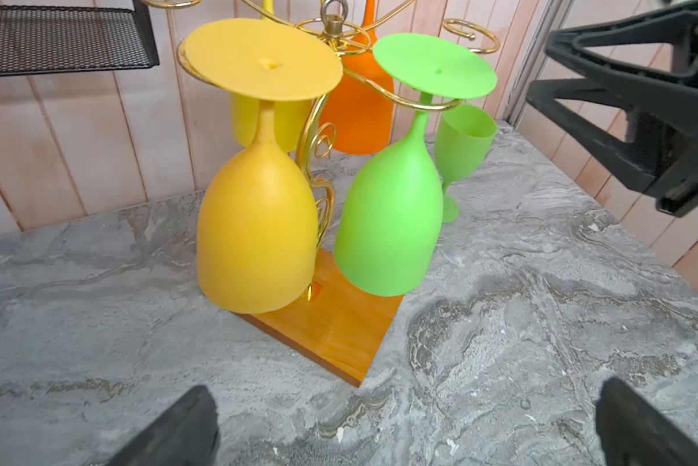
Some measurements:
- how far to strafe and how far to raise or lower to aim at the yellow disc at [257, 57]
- left: 0.074 meters and up: 0.052 meters
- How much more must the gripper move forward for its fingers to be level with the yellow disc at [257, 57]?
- 0.136 meters
